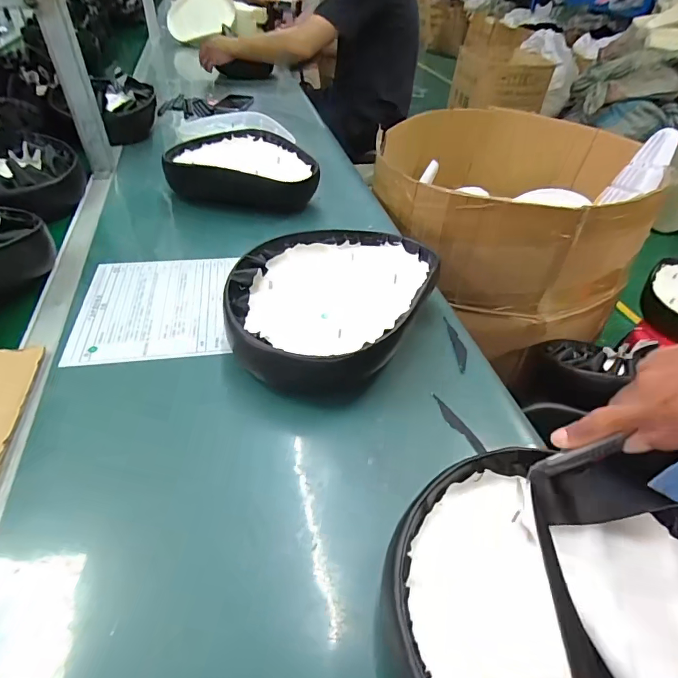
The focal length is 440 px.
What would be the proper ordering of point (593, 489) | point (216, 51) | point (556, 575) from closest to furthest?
point (556, 575), point (593, 489), point (216, 51)

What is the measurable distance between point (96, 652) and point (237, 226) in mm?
671

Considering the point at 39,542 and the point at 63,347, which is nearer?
the point at 39,542

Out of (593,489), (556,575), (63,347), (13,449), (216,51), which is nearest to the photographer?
(556,575)

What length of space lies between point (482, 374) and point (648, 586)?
0.831ft

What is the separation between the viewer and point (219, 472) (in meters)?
0.402

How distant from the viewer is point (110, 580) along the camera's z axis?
334 millimetres

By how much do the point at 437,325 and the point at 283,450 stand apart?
26.7 centimetres

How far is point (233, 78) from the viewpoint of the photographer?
1532 millimetres

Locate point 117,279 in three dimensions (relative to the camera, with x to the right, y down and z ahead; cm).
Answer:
(-30.7, -8.2, 60.5)

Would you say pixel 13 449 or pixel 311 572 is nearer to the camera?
pixel 311 572

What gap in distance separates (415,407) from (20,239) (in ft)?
1.782

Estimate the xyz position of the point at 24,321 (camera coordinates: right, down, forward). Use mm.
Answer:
(-413, -23, 572)

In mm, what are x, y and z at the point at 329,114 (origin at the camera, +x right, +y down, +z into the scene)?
(-34, -778, 1508)

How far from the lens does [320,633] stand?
12.59 inches

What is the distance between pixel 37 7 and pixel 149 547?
82.7 centimetres

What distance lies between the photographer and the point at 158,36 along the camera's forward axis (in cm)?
207.2

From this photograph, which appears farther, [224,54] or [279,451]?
[224,54]

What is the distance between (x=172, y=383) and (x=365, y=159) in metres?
1.435

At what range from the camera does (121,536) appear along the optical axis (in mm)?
357

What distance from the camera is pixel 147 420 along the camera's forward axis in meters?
0.434

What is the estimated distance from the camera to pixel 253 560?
1.171 ft

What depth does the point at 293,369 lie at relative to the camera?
474mm
